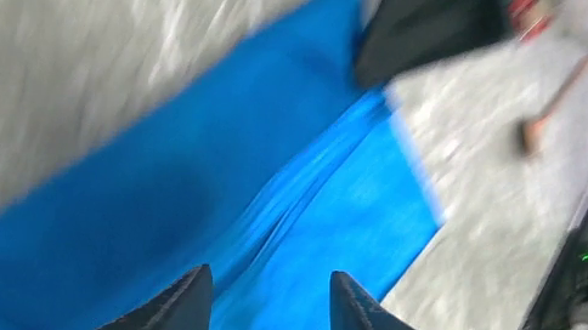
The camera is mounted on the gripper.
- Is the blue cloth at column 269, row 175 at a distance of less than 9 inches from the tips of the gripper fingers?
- yep
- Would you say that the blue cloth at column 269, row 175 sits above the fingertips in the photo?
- yep
